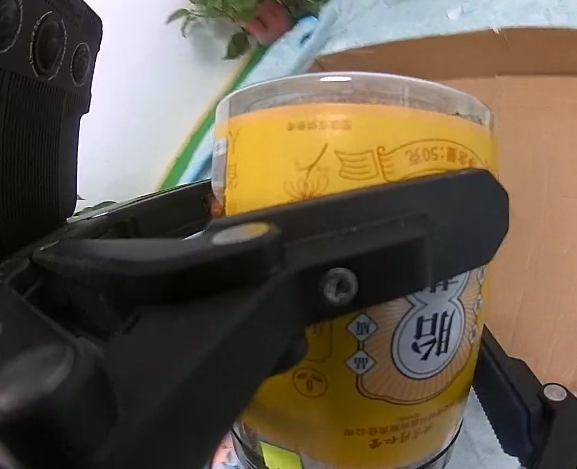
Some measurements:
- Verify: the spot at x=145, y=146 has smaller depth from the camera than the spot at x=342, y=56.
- No.
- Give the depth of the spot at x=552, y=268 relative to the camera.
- Approximately 212 mm.
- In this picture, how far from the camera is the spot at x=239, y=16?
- Approximately 753 mm.
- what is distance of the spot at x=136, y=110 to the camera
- Approximately 798 mm.
